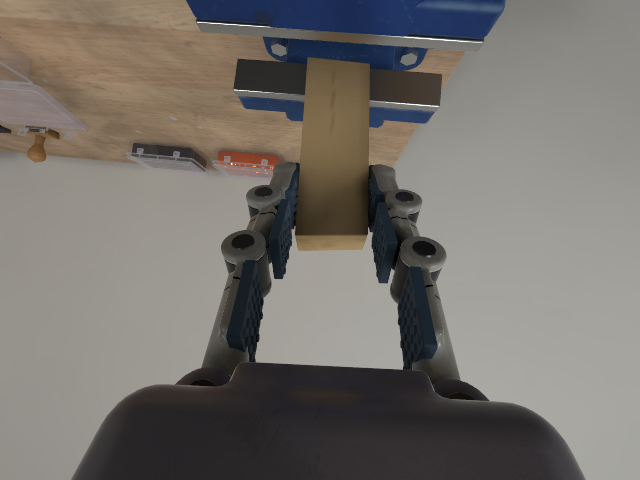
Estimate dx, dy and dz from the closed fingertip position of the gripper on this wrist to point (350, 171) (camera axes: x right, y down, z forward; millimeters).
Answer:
(9, -15, 2)

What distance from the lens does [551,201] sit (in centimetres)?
79.7

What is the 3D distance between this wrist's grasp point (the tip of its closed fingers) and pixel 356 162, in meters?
0.02

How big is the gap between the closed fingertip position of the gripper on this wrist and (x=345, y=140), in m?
0.03

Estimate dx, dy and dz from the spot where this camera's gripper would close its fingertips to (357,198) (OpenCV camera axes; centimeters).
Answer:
(1.2, -0.1, -0.1)

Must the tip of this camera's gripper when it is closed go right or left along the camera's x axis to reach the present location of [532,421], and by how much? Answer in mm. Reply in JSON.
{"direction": "right", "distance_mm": 27}

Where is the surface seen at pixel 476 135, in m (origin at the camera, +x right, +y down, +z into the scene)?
(0.447, -0.298, 0.822)

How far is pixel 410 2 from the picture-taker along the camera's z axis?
4.80 inches

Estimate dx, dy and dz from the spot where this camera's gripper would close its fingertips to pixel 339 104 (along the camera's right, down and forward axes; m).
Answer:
(0.004, -0.052, 0.011)

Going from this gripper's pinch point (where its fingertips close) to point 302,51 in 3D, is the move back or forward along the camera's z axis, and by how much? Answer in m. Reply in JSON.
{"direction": "forward", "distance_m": 0.072}

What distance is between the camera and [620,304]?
30.16 inches

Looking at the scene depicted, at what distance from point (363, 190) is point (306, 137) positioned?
0.04 meters

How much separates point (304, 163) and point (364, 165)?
0.03 meters

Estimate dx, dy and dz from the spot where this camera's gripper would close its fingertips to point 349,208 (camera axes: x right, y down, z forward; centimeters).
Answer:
(0.8, 0.3, -0.2)

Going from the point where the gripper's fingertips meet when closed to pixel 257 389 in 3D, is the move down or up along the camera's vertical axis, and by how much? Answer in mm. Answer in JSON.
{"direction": "down", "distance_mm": 45}

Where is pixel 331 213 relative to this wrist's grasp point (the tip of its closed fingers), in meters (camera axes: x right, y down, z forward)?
(-0.001, 0.006, -0.003)

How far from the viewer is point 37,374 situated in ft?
2.63

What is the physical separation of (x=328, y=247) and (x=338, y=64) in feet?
0.33

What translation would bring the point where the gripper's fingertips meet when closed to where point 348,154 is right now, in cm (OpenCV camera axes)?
(0.8, -2.4, 0.4)

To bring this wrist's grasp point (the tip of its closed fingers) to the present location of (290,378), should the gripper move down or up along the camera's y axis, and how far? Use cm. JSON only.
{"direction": "down", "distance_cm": 4.5}
